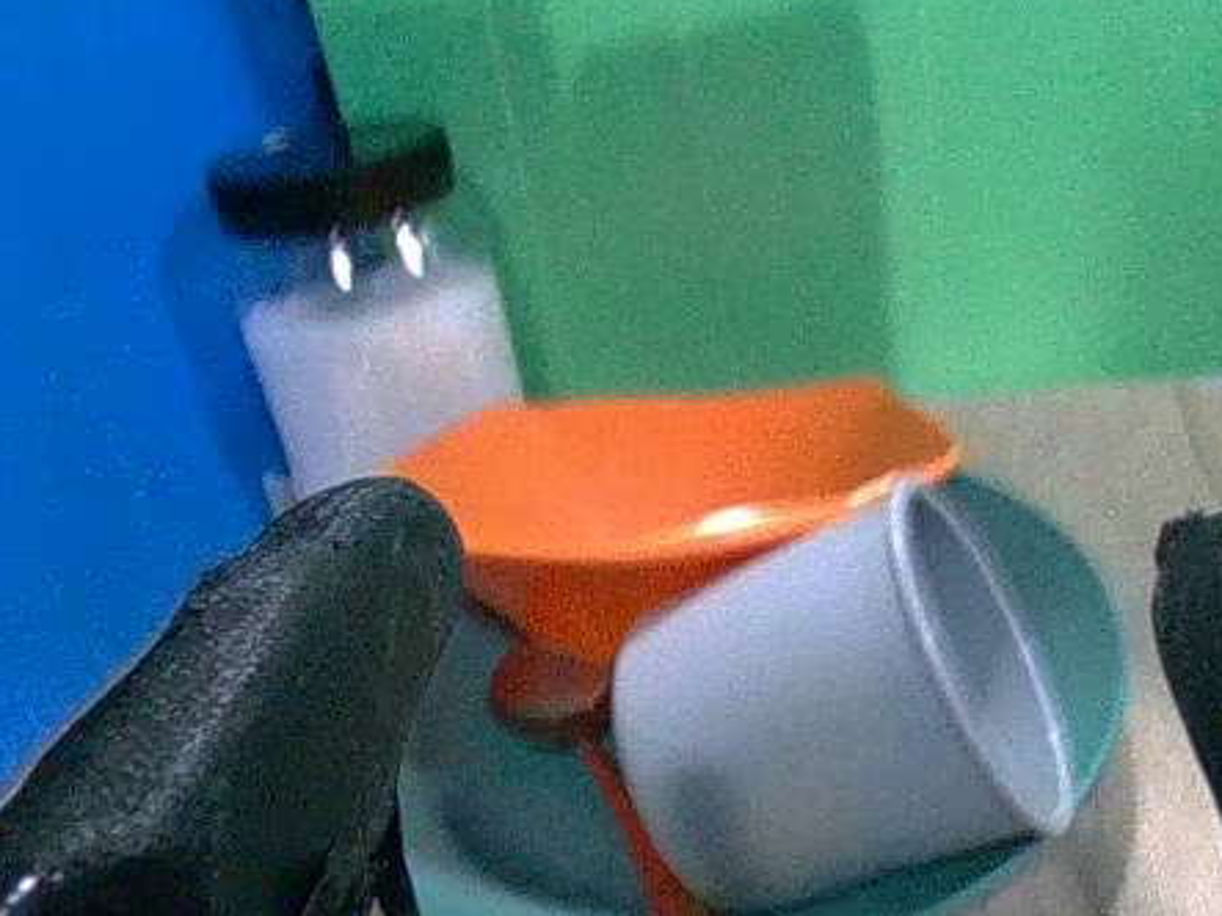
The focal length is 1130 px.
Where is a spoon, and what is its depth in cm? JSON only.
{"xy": [547, 696], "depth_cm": 31.4}
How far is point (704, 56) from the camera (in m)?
0.460
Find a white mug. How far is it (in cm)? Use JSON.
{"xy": [834, 718], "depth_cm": 21.8}
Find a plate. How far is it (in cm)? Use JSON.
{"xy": [522, 870], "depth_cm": 27.4}
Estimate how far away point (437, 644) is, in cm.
9.1
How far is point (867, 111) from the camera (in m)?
0.464
